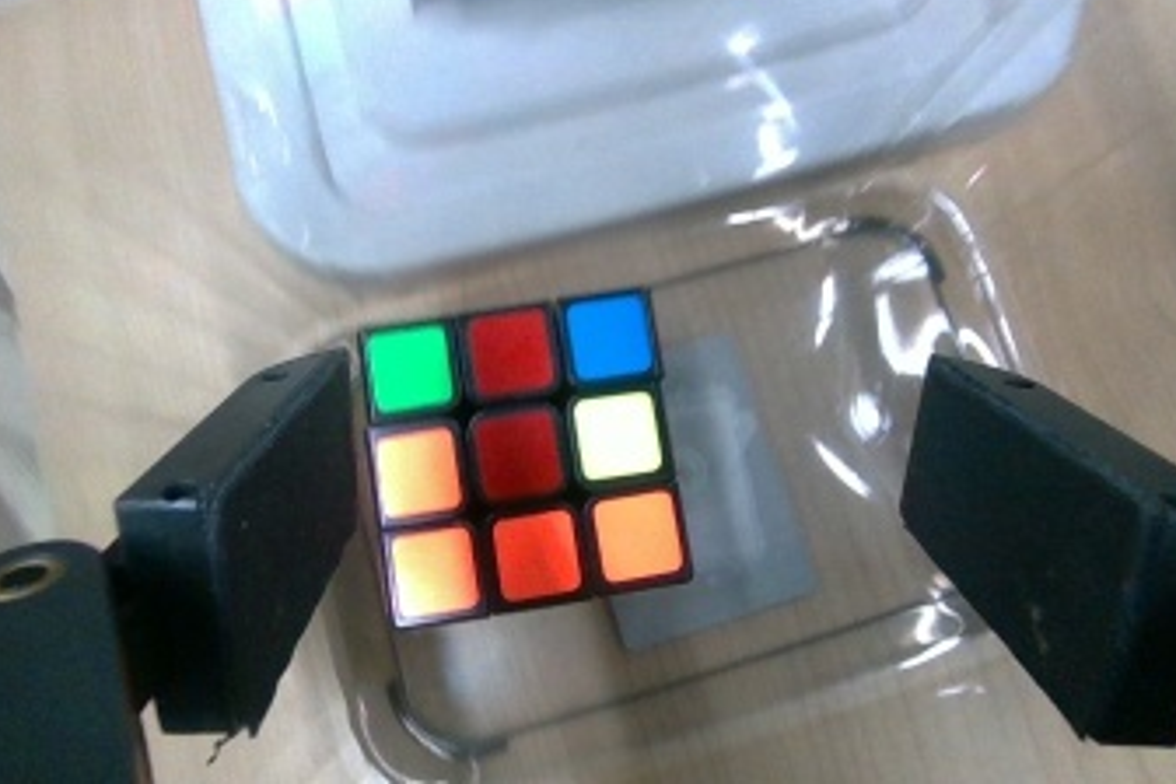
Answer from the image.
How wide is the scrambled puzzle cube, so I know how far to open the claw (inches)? 2.2
